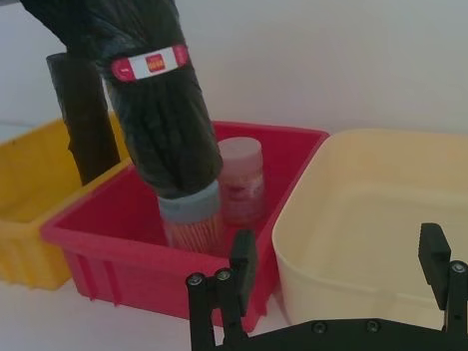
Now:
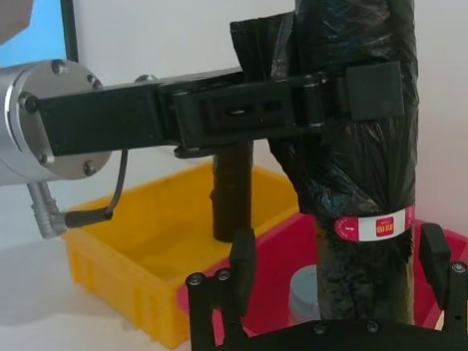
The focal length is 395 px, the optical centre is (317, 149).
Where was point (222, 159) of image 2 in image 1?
[69, 104]
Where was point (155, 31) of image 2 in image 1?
out of view
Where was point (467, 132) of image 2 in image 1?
[305, 38]
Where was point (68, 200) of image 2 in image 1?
out of view
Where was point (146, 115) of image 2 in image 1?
out of view
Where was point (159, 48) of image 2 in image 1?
out of view
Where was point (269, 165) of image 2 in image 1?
hidden
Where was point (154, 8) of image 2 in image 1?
out of view
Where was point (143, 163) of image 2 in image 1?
out of view
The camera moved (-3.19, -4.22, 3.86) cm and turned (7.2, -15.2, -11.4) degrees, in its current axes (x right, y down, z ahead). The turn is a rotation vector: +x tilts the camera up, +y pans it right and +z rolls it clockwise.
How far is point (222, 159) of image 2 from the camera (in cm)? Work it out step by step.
In image 1: (69, 104)
Lens distortion: small
Without the rotation = (69, 104) rotated by (-7.2, 15.2, 11.4) degrees = (205, 123)
Parallax in y = 123 − 159 = -36 px
Pixels from centre = 123 − 149 = -26 px
Depth = (focal length × move down − pixels from centre × move ahead) ÷ parallax = (395 × (-4.22) − (-26) × 3.86) ÷ (-36) = (-1666.9 − (-100.36)) ÷ (-36) = -1566.54 ÷ (-36) = 43.5 cm
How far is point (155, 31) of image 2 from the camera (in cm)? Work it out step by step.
In image 1: out of view, so can't triangulate
Depth by eye ≈ 67.3 cm
